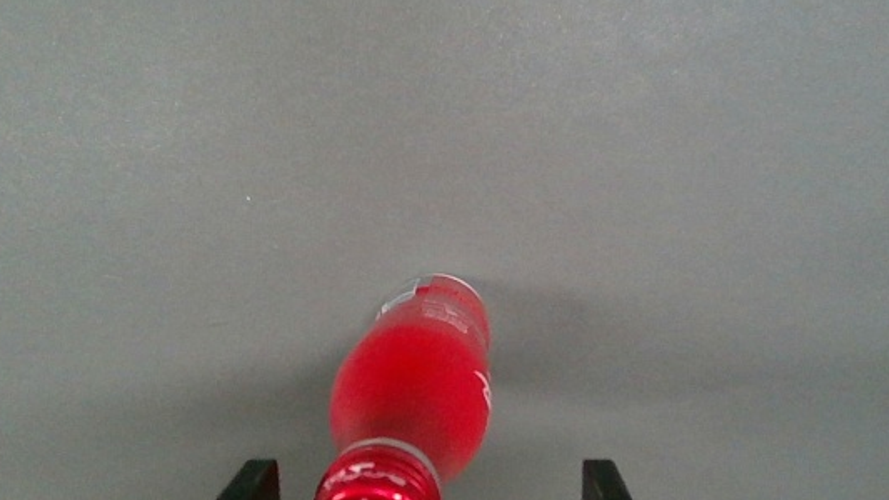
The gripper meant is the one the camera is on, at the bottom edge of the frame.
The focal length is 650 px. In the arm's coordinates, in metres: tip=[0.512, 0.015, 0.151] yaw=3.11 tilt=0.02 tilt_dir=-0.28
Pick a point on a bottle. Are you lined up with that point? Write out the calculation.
Bottle: at (407, 409)
Where the gripper would land: (422, 481)
Offset right in the image ≈ -0.004 m
Offset up in the image ≈ 0.015 m
Image right, in the arm's axes = (cos(yaw), sin(yaw)) = (cos(3.11), sin(3.11)) = (-1.000, 0.032)
Image up, in the arm's axes = (-sin(yaw), cos(yaw)) = (-0.032, -1.000)
Move = offset right * image right + offset up * image up = -0.004 * (-1.000, 0.032) + 0.015 * (-0.032, -1.000) = (0.004, -0.015) m
New position = tip + move = (0.512, 0.015) + (0.004, -0.015) = (0.516, 0.000) m
Distance to move = sqrt(0.004^2 + (-0.015)^2) = 0.016 m
Lined up (within 0.02 m)? 0.016 < 0.02, so yes
